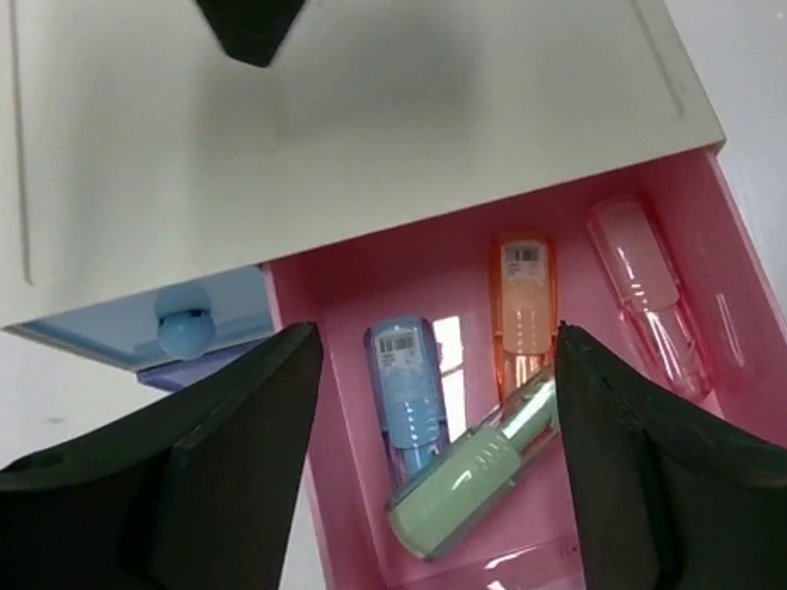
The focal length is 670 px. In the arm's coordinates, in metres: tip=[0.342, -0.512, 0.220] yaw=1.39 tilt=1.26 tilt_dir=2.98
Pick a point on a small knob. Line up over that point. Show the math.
Small knob: pixel (188, 333)
Where the gripper would land: (465, 420)
Offset right in the picture ≈ -0.093 m
Offset up in the picture ≈ 0.025 m
Picture right, in the arm's axes = (cos(yaw), sin(yaw)) = (cos(1.39), sin(1.39)) = (0.180, 0.984)
Picture up, in the arm's axes = (-sin(yaw), cos(yaw)) = (-0.984, 0.180)
Move = offset right × picture right + offset up × picture up = -0.093 × (0.180, 0.984) + 0.025 × (-0.984, 0.180) = (-0.041, -0.087) m
Target = tip + move = (0.342, -0.512) + (-0.041, -0.087) = (0.301, -0.599) m
Length of the move = √((-0.041)² + (-0.087)²) = 0.096 m
Lined up before moving (within 0.02 m)? 0.096 ≥ 0.02, so no
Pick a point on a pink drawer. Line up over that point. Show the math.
Pink drawer: pixel (426, 266)
Where the gripper would land: (465, 420)
Offset right in the picture ≈ -0.014 m
Offset up in the picture ≈ 0.059 m
Picture right, in the arm's axes = (cos(yaw), sin(yaw)) = (cos(1.39), sin(1.39)) = (0.180, 0.984)
Picture up, in the arm's axes = (-sin(yaw), cos(yaw)) = (-0.984, 0.180)
Move = offset right × picture right + offset up × picture up = -0.014 × (0.180, 0.984) + 0.059 × (-0.984, 0.180) = (-0.061, -0.003) m
Target = tip + move = (0.342, -0.512) + (-0.061, -0.003) = (0.281, -0.515) m
Length of the move = √((-0.061)² + (-0.003)²) = 0.061 m
Lined up before moving (within 0.02 m)? 0.061 ≥ 0.02, so no
